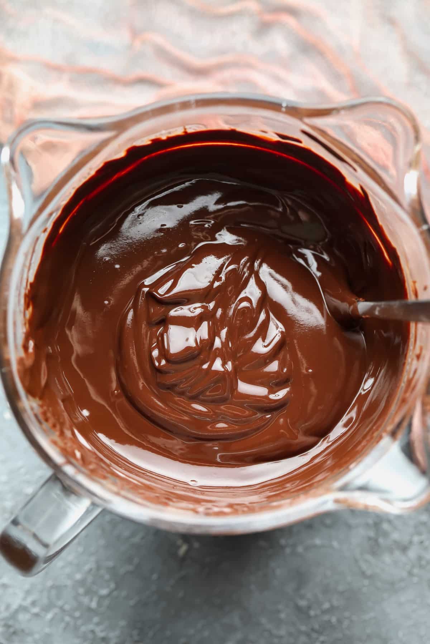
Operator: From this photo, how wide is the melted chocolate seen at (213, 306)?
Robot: 12.0 cm.
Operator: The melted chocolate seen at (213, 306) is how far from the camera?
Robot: 29.8 cm.
